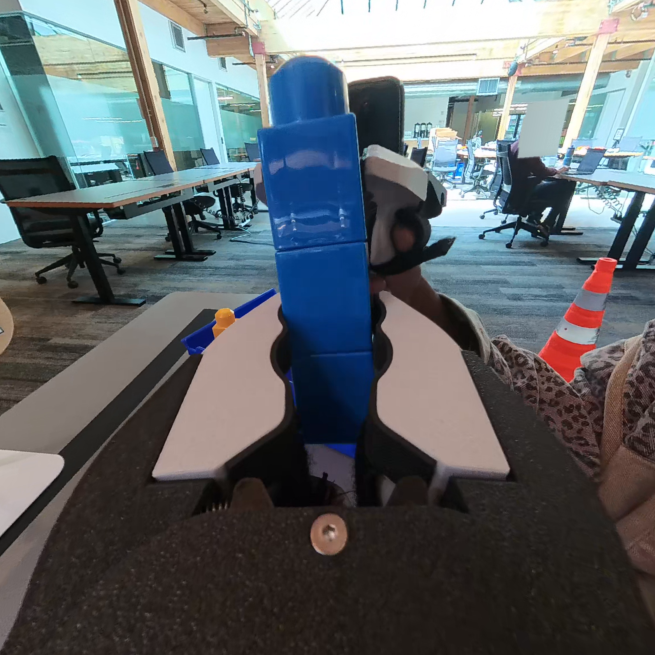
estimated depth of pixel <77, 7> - 403 cm
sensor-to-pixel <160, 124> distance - 389 cm
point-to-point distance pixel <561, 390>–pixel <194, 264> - 331 cm
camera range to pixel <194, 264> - 314 cm
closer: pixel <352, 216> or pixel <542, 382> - Pixel <352, 216>
